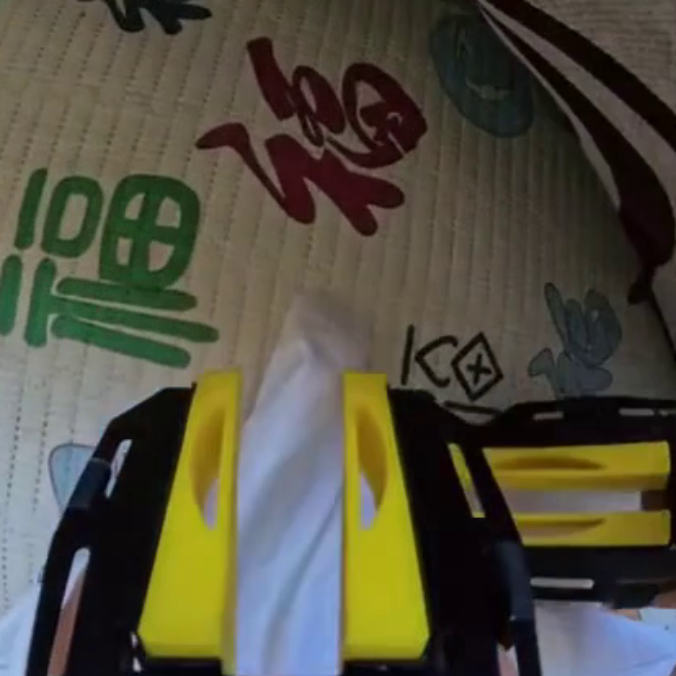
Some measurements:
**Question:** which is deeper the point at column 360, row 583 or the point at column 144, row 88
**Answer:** the point at column 144, row 88

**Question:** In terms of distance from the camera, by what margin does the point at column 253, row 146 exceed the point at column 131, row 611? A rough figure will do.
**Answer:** ~141 mm

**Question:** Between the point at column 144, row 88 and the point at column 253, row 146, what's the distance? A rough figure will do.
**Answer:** ~59 mm

